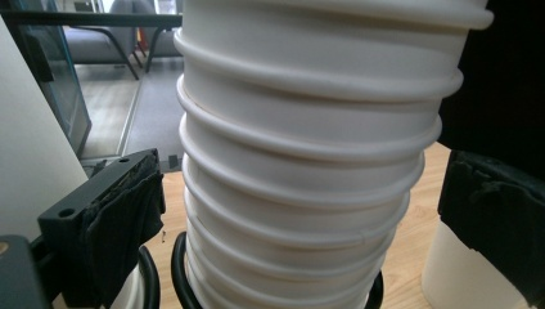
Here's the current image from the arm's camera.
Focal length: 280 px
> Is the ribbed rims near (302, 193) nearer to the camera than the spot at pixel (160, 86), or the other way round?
ribbed rims near (302, 193)
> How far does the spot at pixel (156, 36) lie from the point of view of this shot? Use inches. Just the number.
115.3
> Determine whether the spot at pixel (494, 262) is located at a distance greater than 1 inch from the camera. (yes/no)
yes
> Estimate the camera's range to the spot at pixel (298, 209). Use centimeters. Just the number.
7.4
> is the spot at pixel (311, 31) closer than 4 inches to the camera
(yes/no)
yes
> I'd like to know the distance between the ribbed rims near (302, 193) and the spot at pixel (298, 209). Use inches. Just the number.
0.2
